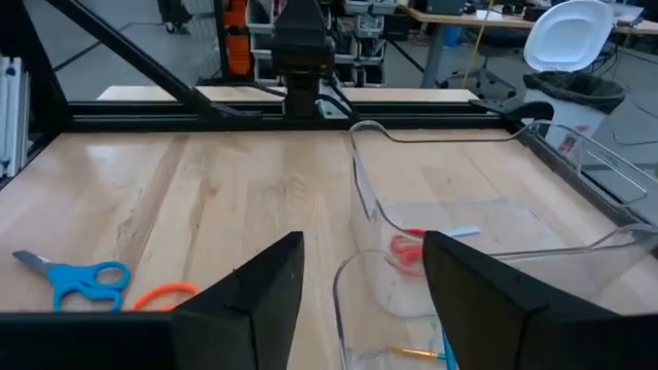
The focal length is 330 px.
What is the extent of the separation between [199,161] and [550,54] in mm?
2022

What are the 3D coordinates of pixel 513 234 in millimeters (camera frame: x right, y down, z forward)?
(206, 55, 373)

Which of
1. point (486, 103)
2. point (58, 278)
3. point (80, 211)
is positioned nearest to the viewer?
point (58, 278)

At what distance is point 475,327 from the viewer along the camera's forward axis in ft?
0.24

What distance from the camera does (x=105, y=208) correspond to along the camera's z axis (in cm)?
36.6

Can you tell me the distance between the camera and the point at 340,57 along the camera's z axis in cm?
206.0

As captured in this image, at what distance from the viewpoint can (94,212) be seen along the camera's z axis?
14.18 inches

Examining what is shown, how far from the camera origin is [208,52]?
2.43 m

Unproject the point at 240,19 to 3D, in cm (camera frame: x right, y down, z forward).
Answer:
(-60.3, -111.5, 220.7)

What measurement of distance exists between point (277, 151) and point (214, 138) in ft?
0.33

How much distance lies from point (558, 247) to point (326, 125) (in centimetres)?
35.2

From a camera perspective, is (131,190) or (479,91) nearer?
(131,190)

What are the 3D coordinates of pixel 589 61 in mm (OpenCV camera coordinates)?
(1407, -680, 1791)

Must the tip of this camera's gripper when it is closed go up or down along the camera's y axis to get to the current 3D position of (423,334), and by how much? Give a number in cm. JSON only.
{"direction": "down", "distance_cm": 10.3}

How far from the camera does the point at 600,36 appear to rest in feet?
5.69

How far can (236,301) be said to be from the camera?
0.202 ft

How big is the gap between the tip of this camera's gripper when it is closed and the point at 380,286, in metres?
0.21

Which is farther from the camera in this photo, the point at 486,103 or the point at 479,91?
the point at 479,91

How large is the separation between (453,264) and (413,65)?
3584 mm

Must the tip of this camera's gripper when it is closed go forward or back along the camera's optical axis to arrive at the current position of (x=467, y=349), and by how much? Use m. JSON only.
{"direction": "back", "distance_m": 0.030}

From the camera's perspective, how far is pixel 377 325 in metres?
0.28

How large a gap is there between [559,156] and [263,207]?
0.43 metres

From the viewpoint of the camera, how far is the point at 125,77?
2648 mm

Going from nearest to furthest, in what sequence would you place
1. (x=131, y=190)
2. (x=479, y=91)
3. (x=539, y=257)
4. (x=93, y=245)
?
(x=539, y=257)
(x=93, y=245)
(x=131, y=190)
(x=479, y=91)

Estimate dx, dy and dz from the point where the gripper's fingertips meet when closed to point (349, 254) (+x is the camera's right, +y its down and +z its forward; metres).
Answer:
(0.008, 0.050, 0.228)

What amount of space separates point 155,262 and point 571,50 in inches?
87.21

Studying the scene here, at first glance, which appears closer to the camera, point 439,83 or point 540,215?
point 540,215
